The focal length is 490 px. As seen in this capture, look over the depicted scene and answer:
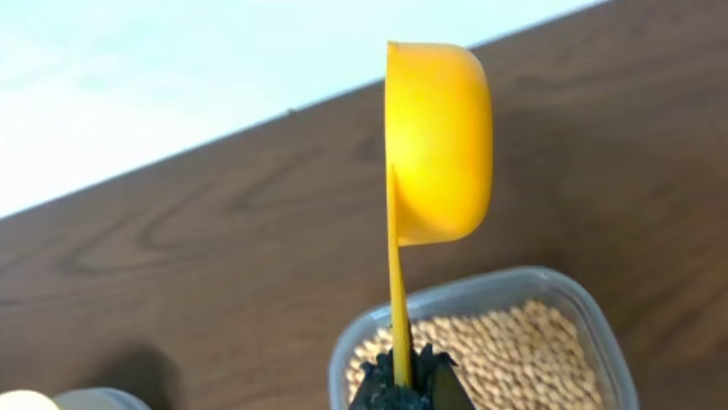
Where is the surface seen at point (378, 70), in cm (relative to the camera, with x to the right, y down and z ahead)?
(1.6, -14.2, 52.9)

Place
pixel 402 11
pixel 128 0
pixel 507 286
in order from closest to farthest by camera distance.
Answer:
pixel 507 286, pixel 128 0, pixel 402 11

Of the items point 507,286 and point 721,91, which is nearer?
point 507,286

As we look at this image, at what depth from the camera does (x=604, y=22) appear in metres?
0.483

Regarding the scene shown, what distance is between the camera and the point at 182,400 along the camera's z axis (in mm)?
393

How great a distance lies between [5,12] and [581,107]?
496 mm

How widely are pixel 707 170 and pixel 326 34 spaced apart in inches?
13.90

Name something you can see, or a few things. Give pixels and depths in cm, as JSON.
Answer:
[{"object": "yellow scoop", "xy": [437, 138], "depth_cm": 11.8}]

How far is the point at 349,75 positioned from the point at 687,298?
374mm

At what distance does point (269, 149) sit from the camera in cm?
52.7

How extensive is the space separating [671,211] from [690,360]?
0.112m

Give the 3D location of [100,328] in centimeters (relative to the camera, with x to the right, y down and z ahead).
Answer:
(-24.1, 11.4, 46.2)

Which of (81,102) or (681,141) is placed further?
(81,102)

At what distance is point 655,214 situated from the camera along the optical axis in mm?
354

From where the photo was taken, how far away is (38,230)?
22.55 inches

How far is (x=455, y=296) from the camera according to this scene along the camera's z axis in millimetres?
291

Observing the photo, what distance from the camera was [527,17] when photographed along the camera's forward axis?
0.507 meters

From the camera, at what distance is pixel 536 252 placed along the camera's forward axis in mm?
368
